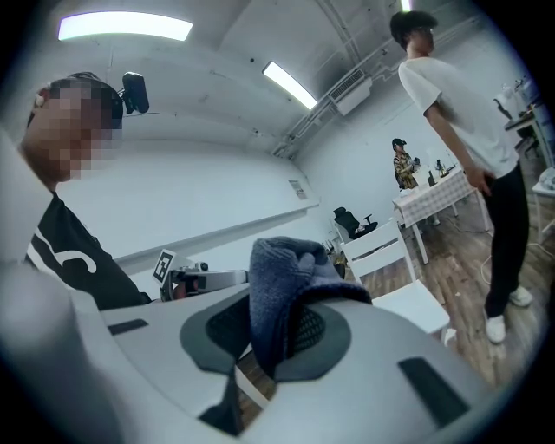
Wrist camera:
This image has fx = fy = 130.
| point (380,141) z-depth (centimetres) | 205.5 |
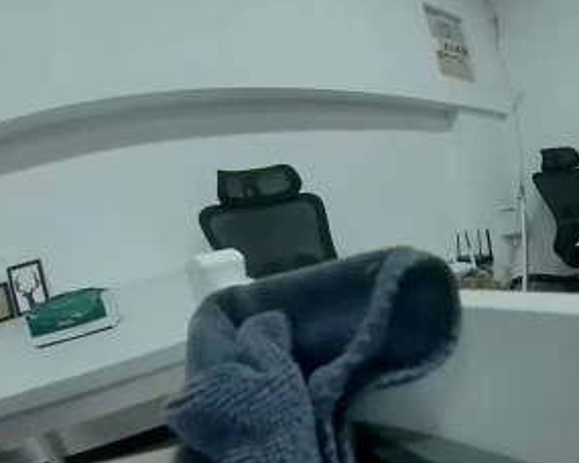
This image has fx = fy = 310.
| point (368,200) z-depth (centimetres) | 169.0 |
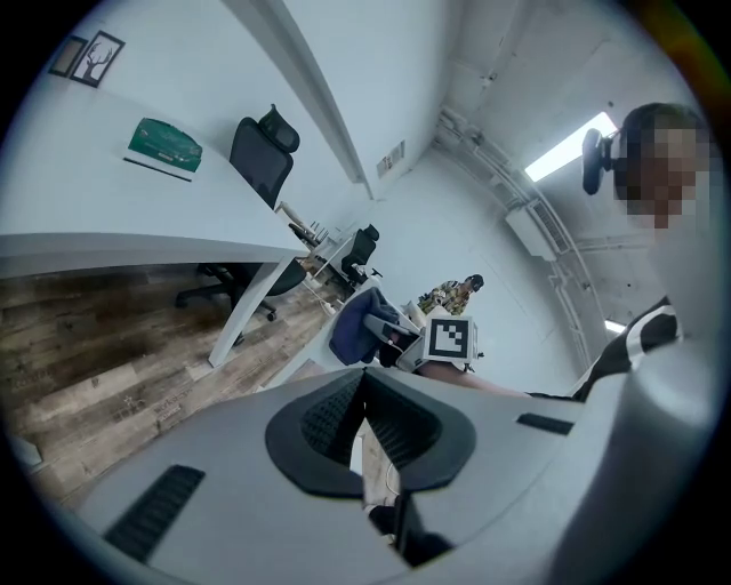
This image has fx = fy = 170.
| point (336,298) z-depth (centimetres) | 232.8 |
